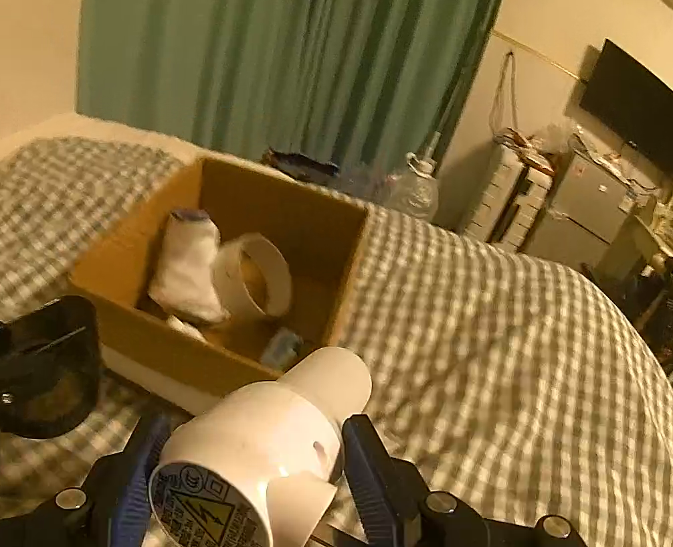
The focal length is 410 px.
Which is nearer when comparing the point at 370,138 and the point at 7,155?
the point at 7,155

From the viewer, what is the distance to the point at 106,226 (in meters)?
0.415

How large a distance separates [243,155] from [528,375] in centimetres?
183.9

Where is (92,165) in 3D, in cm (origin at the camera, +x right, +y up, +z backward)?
(-34.4, 16.6, -50.9)

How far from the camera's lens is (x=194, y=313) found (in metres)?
0.344

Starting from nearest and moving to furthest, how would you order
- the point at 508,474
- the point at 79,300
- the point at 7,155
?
1. the point at 79,300
2. the point at 508,474
3. the point at 7,155

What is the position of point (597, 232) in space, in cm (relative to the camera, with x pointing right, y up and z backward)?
(130.5, 23.0, -174.0)

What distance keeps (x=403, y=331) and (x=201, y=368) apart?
0.755 feet

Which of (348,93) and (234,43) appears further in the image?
(348,93)

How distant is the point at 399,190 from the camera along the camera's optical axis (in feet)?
5.630

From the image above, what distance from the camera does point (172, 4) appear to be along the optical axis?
99.8 cm

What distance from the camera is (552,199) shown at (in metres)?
1.752

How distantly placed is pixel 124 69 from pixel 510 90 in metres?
1.852

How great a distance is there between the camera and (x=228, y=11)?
4.280ft

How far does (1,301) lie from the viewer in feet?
0.913

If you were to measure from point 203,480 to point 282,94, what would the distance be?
2328 mm

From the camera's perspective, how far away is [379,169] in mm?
2349

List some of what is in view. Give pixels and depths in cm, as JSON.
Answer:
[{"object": "smooth white hair-dryer-shaped appliance", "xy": [271, 448], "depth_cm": 8.4}]
